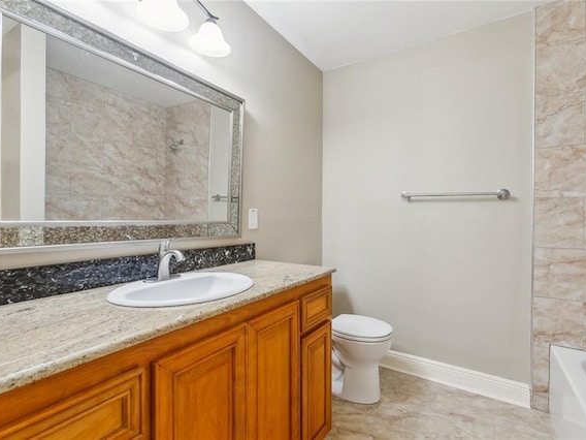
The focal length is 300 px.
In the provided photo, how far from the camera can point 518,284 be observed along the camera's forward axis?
1.79 m

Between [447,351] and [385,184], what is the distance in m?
1.24

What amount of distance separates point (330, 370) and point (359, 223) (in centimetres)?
118

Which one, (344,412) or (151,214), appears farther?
(344,412)

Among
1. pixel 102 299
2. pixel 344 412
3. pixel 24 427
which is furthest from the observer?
pixel 344 412

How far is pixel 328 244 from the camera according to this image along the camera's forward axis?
2506 mm

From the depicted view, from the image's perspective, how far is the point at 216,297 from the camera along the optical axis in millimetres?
929

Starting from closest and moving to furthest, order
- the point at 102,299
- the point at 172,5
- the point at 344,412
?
the point at 102,299
the point at 172,5
the point at 344,412

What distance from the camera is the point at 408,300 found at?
2.14m

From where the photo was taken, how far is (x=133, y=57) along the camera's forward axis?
1.22m

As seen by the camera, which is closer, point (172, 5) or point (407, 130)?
point (172, 5)

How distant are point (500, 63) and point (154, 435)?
2.47m

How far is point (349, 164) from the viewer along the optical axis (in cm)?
240

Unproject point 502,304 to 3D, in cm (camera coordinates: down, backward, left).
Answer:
(52, -183, -131)

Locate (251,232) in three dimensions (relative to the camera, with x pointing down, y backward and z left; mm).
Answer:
(78, -1808, 251)

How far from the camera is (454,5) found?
1734 mm

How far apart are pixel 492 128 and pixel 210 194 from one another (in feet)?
5.79

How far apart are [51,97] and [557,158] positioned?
2.41 metres

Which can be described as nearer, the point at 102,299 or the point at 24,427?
the point at 24,427

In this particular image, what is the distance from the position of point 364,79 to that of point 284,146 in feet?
2.94

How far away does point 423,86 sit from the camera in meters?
2.09

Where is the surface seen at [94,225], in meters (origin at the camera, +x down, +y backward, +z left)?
(0.02, -1.09, 0.72)

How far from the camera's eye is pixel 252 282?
1139 millimetres
